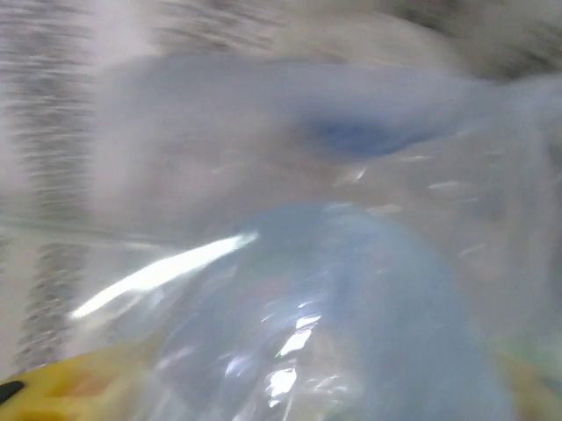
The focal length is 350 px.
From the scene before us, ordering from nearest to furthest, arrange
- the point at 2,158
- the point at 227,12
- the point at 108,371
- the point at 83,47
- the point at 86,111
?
1. the point at 108,371
2. the point at 227,12
3. the point at 83,47
4. the point at 86,111
5. the point at 2,158

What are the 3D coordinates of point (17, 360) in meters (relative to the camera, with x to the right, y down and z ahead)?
(-0.479, 0.267, 0.621)

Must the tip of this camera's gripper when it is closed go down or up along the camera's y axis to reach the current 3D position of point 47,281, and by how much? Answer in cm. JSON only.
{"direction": "down", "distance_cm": 9.7}

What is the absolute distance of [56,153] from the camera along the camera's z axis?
0.457 meters

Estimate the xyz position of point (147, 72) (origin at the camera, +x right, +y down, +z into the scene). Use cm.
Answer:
(-12.6, -13.4, 32.4)

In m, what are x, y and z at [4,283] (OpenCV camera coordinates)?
(-0.522, 0.131, 0.646)

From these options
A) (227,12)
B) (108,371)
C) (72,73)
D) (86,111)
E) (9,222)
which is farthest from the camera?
(9,222)

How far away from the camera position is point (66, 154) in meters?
0.462

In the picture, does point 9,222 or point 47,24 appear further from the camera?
point 9,222

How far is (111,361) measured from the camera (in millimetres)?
70

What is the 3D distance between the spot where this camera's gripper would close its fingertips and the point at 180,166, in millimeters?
435

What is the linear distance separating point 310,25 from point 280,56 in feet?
0.131

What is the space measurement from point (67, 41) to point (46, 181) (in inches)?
12.37

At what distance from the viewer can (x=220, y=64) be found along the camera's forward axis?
12.39 inches

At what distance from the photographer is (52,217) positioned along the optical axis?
66.8cm

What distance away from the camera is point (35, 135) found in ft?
1.379

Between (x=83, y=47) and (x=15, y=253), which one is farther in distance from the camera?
(x=15, y=253)

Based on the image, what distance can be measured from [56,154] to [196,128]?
210mm

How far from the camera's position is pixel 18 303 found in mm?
647

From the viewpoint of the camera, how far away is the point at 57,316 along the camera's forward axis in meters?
0.669

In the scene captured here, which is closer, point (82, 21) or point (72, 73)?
point (82, 21)

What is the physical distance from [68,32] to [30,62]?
0.064 metres

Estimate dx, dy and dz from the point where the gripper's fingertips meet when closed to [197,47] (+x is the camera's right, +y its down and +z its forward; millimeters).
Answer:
(-73, -179, 204)

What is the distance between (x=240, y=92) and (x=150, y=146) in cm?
16.4

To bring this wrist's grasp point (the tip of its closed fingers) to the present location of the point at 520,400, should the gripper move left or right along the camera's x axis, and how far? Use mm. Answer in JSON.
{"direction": "right", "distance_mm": 40}

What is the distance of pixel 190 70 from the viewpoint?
322 mm

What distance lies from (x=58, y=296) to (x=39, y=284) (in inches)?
1.63
